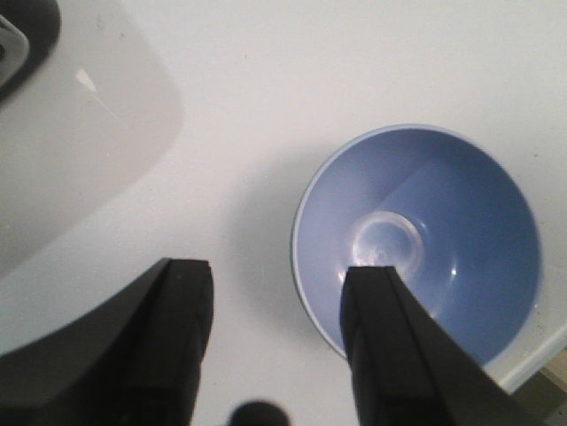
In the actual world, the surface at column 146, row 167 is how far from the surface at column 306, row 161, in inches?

4.3 inches

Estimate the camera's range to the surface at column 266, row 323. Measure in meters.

0.284 meters

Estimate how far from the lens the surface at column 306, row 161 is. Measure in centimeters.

30.1 centimeters

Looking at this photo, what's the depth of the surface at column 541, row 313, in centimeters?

28.9 centimeters

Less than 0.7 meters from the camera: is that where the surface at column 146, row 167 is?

yes

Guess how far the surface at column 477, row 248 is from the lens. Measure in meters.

0.263 meters

